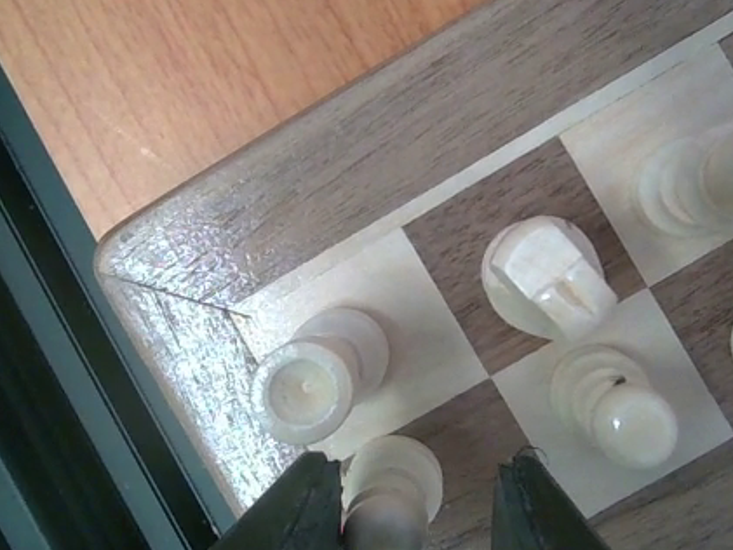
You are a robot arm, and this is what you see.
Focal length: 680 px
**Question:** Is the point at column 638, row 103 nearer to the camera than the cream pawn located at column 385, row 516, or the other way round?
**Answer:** cream pawn located at column 385, row 516

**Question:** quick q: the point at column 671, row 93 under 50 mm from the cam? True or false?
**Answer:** false

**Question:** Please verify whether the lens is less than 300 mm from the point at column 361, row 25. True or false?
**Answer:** true

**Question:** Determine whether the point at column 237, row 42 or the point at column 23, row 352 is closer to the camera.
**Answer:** point at column 237, row 42

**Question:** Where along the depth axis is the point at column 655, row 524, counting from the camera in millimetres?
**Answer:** 114

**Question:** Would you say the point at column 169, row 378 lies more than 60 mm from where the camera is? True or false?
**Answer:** true

